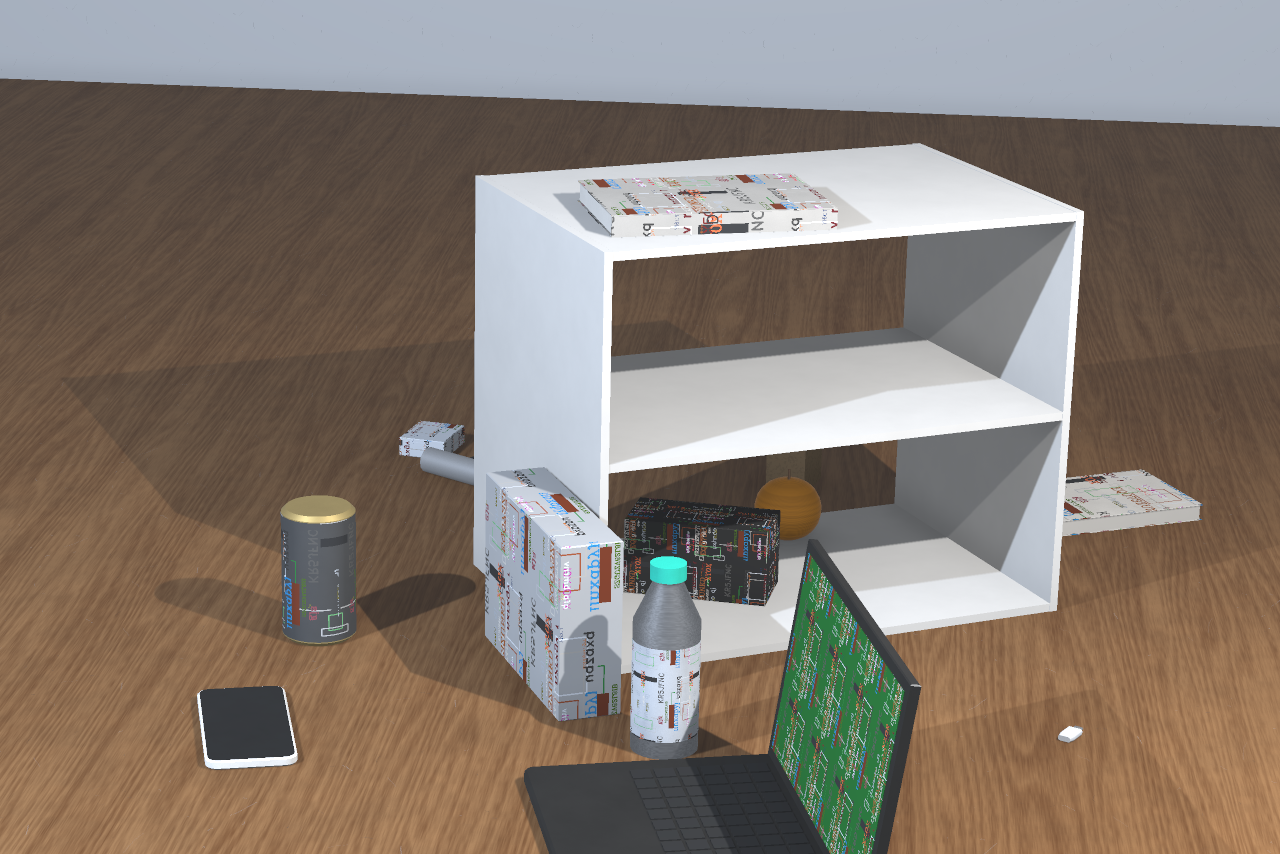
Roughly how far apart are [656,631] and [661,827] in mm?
185

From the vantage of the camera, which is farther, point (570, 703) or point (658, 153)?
point (658, 153)

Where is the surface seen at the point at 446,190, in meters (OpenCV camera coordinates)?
(-0.285, -0.348, 4.349)

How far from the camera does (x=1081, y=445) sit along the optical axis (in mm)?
3238

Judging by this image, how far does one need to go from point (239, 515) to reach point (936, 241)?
74.4cm

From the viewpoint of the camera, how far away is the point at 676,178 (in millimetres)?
2646

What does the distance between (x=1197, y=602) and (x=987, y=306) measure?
13.44 inches

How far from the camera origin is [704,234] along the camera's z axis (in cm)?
252.8

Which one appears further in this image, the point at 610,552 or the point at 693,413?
the point at 693,413

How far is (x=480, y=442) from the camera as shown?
2.79 metres

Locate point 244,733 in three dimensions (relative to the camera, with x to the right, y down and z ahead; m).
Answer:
(-0.324, 0.251, 2.421)

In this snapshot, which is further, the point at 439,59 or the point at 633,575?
the point at 439,59

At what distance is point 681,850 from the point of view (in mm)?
2220

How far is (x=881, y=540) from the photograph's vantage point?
2905 mm

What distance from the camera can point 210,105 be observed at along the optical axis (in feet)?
16.10

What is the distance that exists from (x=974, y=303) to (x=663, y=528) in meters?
0.38

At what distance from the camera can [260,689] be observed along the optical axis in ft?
8.24
